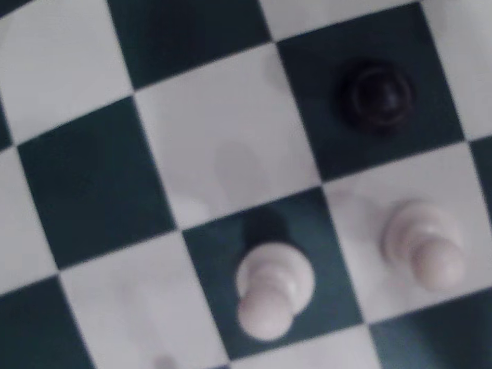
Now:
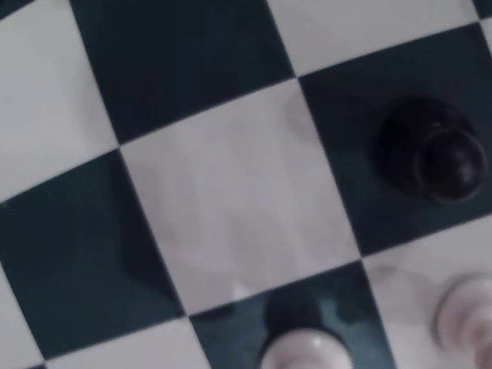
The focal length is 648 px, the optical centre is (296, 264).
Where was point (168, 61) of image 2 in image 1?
[175, 27]
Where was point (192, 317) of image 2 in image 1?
[184, 232]
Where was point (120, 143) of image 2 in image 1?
[135, 90]
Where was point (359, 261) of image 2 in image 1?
[320, 187]
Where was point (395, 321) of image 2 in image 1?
[349, 238]
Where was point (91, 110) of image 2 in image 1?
[113, 64]
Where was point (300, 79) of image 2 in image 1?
[277, 43]
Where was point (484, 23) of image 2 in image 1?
[423, 1]
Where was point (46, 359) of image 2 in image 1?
[59, 270]
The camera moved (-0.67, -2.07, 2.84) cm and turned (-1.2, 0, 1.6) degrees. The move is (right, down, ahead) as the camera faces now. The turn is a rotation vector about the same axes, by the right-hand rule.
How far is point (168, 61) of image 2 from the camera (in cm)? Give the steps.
Same point in image 1: (175, 27)
Lens distortion: too large to triangulate
Depth ≈ 11.0 cm
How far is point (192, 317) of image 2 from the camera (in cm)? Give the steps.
Same point in image 1: (184, 232)
Lens distortion: small
With the camera's turn undone = (184, 232) rotated by (1.2, 0, -1.6) degrees = (183, 222)
Shift in y = 222 - 317 = -95 px
Pixels from centre = 222 - 264 = -42 px
Depth = (focal length × move down - pixels from centre × move ahead) / shift = (648 × (-2.07) - (-42) × 2.84) / (-95) = (-1341.36 - (-119.28)) / (-95) = -1222.08 / (-95) = 12.9 cm
